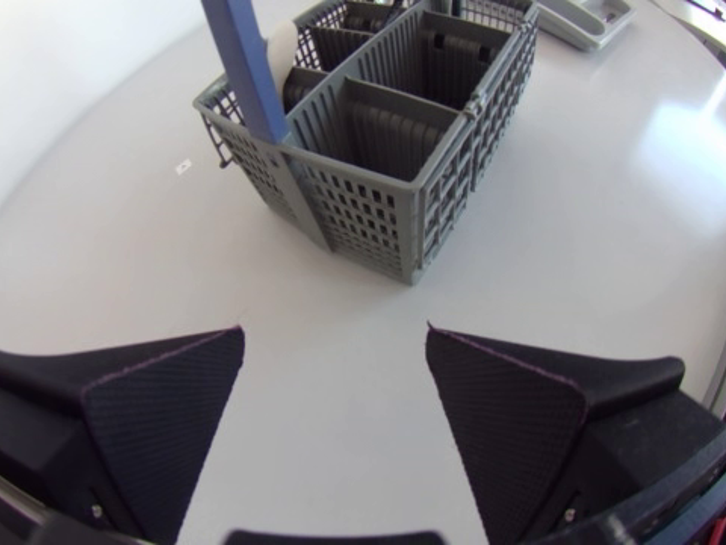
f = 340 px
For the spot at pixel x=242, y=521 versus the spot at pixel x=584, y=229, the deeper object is the spot at pixel x=584, y=229.
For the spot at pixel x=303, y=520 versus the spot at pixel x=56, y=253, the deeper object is the spot at pixel x=56, y=253.
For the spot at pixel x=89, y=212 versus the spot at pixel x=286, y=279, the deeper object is the spot at pixel x=89, y=212.
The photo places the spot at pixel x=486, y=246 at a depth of 236 mm.
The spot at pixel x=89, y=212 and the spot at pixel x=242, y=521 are 378 mm apart.
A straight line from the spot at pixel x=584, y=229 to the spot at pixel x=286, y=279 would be 235 mm long.
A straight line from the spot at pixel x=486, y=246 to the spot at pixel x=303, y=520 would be 226 mm long.
